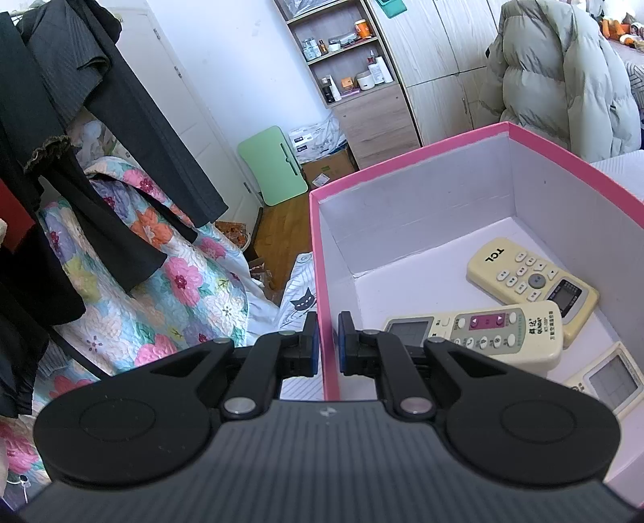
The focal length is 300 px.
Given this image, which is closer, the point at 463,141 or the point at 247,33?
the point at 463,141

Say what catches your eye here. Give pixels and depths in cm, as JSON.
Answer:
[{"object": "cream TCL remote", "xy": [531, 278], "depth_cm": 20.0}, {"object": "floral quilt", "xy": [184, 281], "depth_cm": 88.3}, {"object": "pink box", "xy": [403, 159], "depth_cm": 24.2}]

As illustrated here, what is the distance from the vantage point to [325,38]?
1592mm

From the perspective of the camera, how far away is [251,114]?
1988mm

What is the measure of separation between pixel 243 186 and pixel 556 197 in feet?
7.341

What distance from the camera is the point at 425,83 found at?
5.037ft

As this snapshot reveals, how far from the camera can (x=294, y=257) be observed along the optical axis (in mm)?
1720

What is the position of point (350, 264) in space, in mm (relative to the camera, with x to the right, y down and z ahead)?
(25, 16, 302)

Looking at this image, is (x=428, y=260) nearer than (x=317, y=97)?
Yes

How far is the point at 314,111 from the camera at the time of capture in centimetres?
194.4

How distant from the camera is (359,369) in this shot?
0.312ft

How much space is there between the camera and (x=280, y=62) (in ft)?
5.657

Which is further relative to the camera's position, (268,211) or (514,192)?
(268,211)

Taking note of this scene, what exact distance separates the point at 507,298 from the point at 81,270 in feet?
2.329

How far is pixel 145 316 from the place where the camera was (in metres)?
0.628

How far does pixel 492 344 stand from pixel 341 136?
1.943 meters

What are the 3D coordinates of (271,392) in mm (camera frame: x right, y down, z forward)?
(-13, 35, 66)

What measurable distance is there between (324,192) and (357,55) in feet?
5.917
